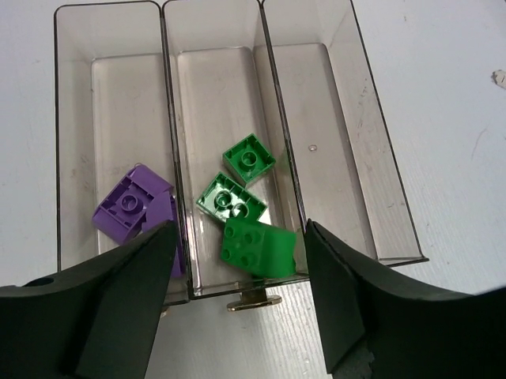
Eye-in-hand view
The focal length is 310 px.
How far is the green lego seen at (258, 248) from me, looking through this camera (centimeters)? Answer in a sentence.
The depth of the green lego seen at (258, 248) is 22.7 cm.
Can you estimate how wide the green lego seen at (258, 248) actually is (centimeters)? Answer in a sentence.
The span of the green lego seen at (258, 248) from edge to edge is 3.8 cm.
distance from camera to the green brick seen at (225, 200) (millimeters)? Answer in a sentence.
The range from the camera to the green brick seen at (225, 200) is 252 mm.
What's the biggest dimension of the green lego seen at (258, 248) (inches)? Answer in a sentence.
The estimate for the length of the green lego seen at (258, 248) is 2.1 in.
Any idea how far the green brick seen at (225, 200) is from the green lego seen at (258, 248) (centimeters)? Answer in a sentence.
The Euclidean distance from the green brick seen at (225, 200) to the green lego seen at (258, 248) measures 5.0 cm.
